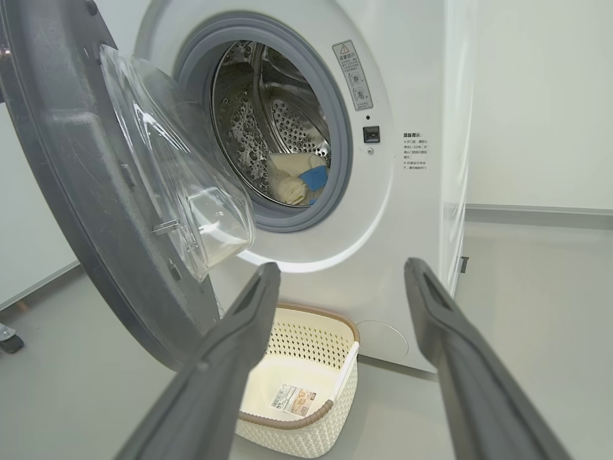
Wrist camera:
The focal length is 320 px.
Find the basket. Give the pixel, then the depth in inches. (284,438), 18 in
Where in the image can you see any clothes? (294,179)
